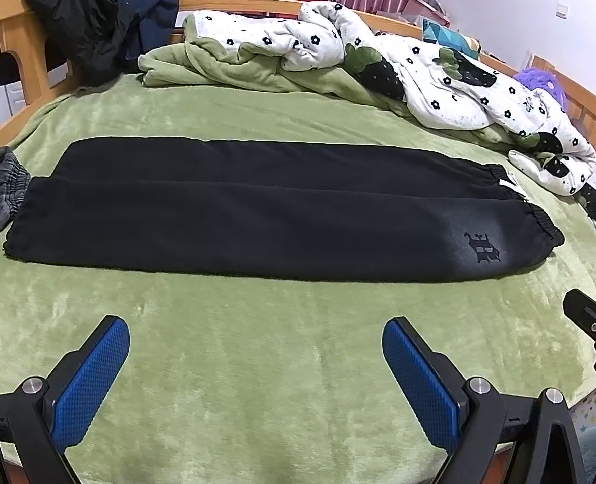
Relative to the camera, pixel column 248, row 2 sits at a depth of 83.2 centimeters.
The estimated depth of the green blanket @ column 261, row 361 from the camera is 27.0 centimeters.
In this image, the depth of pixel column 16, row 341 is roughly 20.6 centimeters.
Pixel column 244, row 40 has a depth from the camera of 69.3 centimeters.
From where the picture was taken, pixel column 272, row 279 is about 34.0 centimeters away.
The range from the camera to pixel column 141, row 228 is 34.2 centimeters.
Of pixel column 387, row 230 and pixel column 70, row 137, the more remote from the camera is pixel column 70, row 137.
